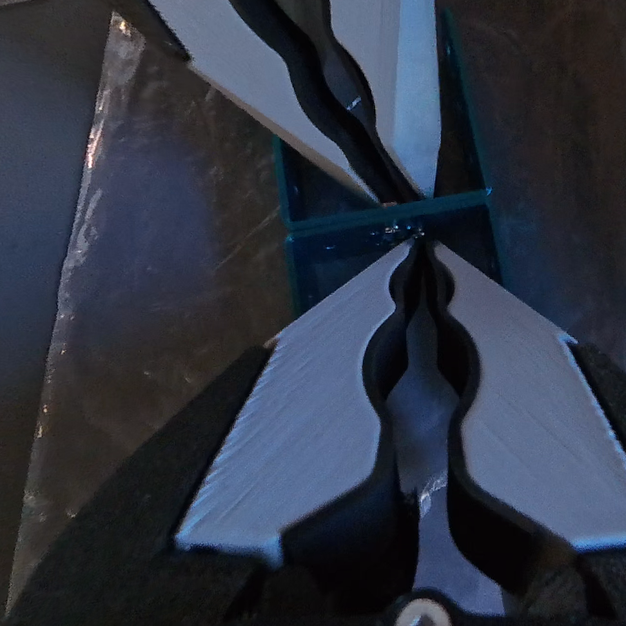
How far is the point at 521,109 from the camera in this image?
0.512ft

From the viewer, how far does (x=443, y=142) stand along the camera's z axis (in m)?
0.160

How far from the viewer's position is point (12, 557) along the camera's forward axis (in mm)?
172

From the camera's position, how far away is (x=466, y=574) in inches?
5.49

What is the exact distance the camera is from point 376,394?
8.7 centimetres

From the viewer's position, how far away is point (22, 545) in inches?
6.77

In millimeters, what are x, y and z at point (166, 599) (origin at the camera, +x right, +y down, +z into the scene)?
(-15, 32, 64)

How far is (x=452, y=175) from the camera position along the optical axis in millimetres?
158

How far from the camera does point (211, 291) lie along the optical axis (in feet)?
0.562

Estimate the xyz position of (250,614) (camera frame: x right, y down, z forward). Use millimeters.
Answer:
(-6, 34, 63)

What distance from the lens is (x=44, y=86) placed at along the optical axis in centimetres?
19.7
